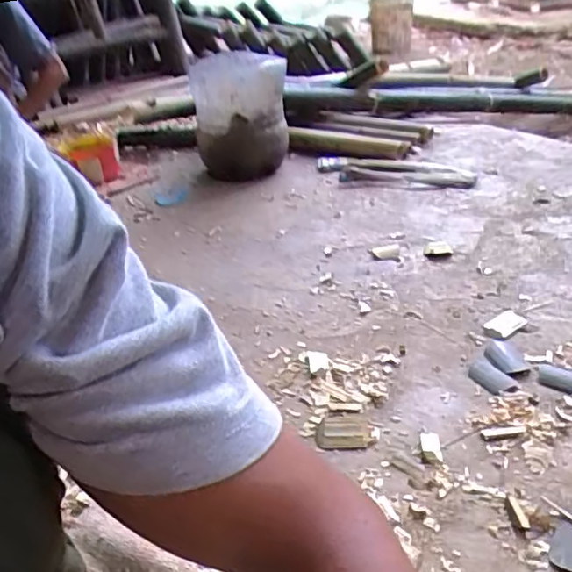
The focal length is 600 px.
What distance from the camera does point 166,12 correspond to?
214.7 cm

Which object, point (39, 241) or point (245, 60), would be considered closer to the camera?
point (39, 241)

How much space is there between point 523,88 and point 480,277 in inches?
50.71

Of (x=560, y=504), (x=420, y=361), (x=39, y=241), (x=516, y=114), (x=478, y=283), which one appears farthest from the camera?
(x=516, y=114)

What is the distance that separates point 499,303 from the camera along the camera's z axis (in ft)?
3.143

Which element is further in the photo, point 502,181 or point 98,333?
point 502,181

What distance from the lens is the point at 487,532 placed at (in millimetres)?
613

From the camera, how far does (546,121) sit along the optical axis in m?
2.075

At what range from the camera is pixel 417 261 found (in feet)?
3.548

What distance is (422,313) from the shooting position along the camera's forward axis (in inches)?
37.62

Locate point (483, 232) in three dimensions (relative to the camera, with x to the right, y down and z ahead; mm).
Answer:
(385, -105, 1169)

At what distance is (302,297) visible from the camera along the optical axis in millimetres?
1027

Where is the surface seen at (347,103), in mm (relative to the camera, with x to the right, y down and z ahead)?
(176, -520, 1706)

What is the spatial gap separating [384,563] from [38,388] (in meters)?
0.153

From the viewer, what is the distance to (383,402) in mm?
784

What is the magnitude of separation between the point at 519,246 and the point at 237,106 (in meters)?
0.686

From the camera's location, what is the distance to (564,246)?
109.8 centimetres

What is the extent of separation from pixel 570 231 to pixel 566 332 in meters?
0.337

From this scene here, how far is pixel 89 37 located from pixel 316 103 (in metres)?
0.926

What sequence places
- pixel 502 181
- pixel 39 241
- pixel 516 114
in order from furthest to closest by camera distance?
pixel 516 114 > pixel 502 181 > pixel 39 241

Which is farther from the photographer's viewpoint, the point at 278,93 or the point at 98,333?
the point at 278,93

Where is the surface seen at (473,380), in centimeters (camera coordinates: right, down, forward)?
(25.2, 12.7, 80.8)

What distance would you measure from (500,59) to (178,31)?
139.0 centimetres
